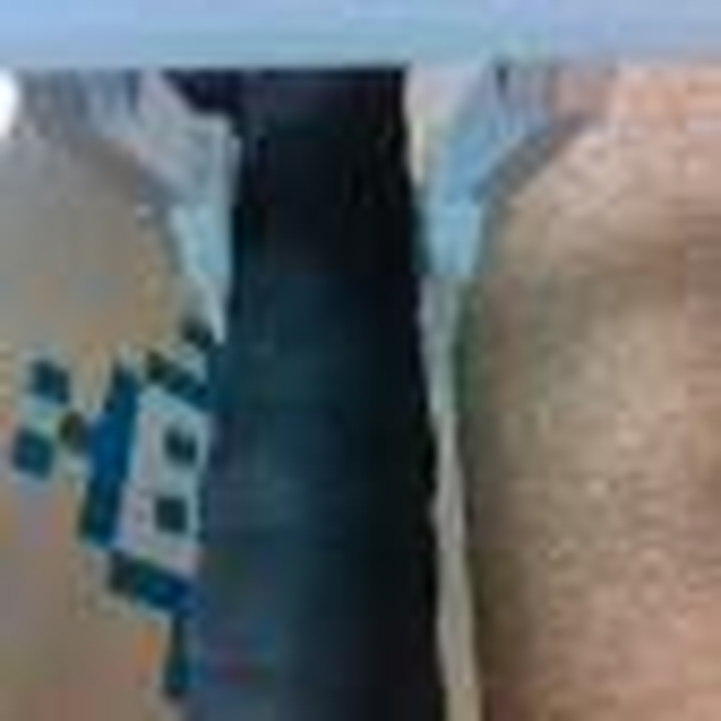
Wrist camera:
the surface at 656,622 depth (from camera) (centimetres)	23
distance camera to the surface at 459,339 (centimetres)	32
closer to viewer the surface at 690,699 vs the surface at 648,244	surface at 690,699
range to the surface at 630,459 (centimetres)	26
